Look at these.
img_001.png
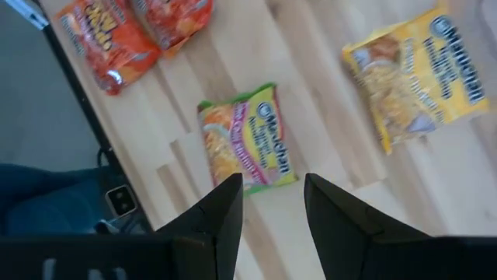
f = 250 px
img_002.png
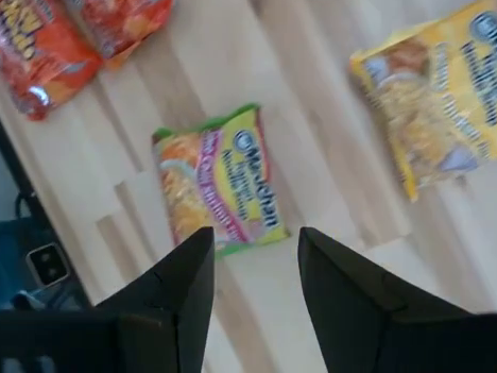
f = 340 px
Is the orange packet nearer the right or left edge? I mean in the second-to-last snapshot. left
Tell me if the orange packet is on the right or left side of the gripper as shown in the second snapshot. left
